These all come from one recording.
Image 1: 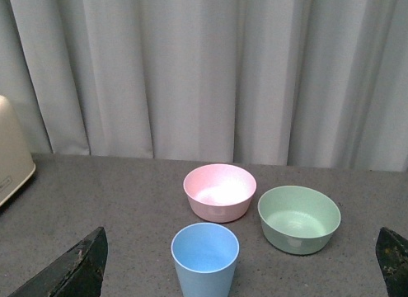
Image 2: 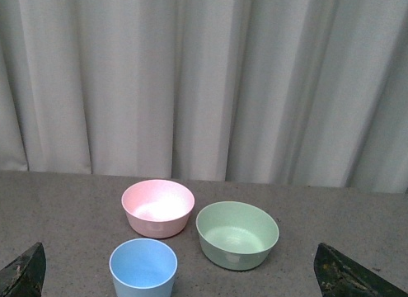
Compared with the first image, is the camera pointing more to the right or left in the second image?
right

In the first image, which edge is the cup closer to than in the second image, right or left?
right

